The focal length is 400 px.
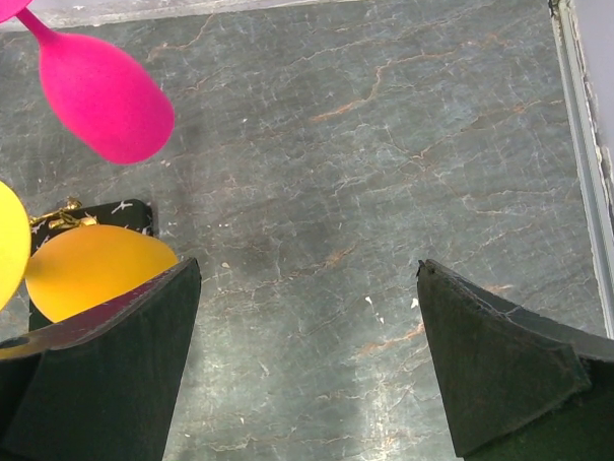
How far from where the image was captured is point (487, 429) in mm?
92

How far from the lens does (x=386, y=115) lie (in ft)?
1.507

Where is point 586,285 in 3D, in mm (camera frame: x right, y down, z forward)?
(282, 56, 393)

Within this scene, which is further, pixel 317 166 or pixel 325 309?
pixel 317 166

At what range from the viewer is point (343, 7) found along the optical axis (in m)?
0.498

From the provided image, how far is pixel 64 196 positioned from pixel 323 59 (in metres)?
0.360

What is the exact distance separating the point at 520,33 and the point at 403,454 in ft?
1.595

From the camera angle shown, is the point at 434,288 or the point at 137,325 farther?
the point at 434,288

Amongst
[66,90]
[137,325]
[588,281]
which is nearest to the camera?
[137,325]

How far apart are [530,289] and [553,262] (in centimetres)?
3.8

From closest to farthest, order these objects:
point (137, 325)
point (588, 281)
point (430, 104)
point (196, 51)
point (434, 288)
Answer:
point (137, 325)
point (434, 288)
point (588, 281)
point (430, 104)
point (196, 51)

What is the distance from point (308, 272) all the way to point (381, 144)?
0.550 ft

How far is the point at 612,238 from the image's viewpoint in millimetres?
427

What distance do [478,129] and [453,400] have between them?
0.397m

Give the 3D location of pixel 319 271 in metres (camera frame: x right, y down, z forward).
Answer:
(0.013, 0.044, 0.429)

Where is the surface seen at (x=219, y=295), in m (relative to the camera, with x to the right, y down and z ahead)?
(-0.095, 0.072, 0.435)

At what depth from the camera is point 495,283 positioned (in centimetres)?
40.4

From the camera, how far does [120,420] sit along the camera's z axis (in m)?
0.088

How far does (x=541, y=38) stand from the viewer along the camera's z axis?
1.502 feet

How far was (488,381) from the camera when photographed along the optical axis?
9.1 centimetres

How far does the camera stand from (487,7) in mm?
475

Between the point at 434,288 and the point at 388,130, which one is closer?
the point at 434,288

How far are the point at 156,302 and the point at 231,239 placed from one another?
343mm
